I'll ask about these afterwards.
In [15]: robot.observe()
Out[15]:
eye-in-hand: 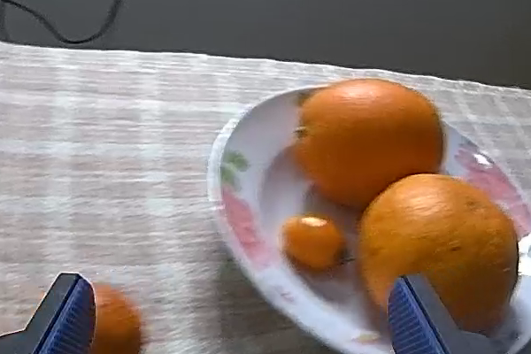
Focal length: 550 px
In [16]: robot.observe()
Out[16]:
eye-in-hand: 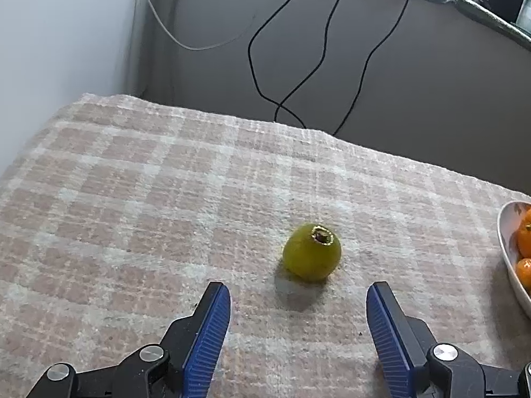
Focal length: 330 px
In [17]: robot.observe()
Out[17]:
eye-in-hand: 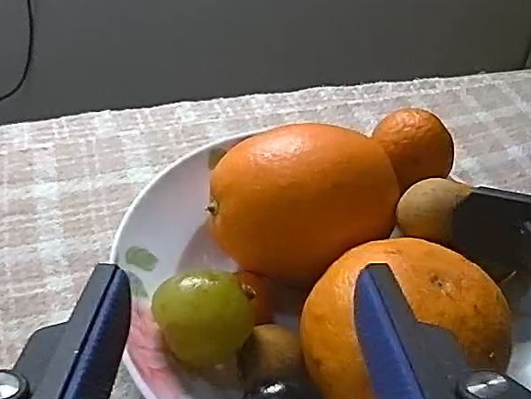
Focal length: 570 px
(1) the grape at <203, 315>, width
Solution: 1.3 in
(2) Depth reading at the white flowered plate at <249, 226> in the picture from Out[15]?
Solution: 9.1 in
